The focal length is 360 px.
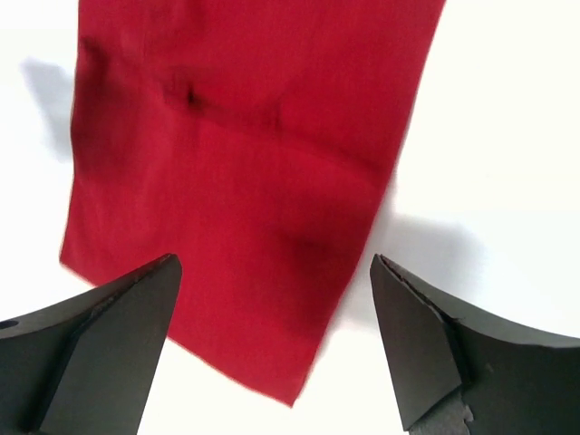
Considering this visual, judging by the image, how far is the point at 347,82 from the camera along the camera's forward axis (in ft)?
0.629

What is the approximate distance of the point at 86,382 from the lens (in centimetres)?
8.1

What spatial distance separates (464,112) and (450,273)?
0.287 feet

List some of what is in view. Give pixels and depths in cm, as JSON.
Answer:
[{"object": "shirt", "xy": [236, 181], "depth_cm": 24.0}]

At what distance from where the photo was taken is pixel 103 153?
0.938ft

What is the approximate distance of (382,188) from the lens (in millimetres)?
202

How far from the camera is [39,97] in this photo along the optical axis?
0.309 m

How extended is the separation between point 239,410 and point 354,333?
14.4 centimetres

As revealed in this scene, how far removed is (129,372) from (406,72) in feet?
0.587

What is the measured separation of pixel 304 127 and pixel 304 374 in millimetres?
174

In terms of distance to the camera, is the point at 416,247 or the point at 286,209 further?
the point at 286,209

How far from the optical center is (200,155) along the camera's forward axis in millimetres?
247

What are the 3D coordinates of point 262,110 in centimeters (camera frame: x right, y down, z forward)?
(-1.7, -7.0, 21.9)

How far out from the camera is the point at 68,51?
0.915ft

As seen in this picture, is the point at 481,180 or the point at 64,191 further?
the point at 64,191

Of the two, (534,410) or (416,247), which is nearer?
(534,410)

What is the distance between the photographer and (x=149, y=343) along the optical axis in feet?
0.382

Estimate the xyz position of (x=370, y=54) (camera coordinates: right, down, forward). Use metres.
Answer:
(0.042, -0.088, 0.184)
